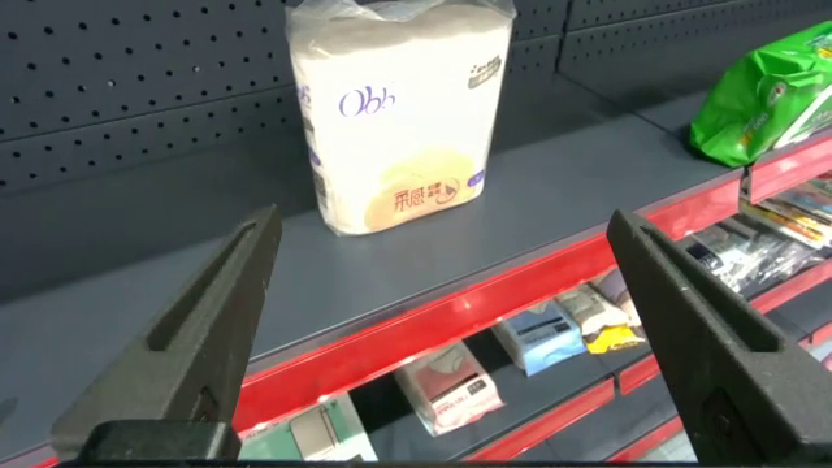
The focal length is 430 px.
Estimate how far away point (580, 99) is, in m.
0.572
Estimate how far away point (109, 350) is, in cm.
32.6
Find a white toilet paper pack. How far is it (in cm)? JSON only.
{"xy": [399, 60], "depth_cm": 28.6}
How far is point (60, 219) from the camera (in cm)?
42.8
